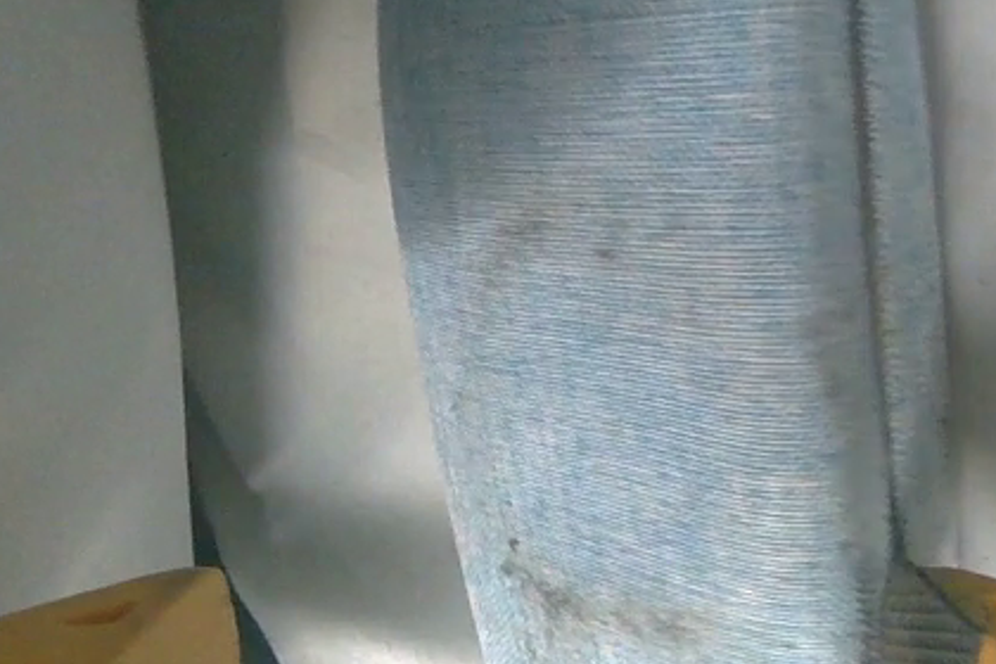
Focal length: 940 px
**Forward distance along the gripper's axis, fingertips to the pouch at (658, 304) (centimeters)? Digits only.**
1.5

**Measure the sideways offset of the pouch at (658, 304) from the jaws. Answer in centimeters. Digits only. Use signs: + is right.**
+0.9

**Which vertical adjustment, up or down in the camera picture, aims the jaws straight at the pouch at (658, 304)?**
up

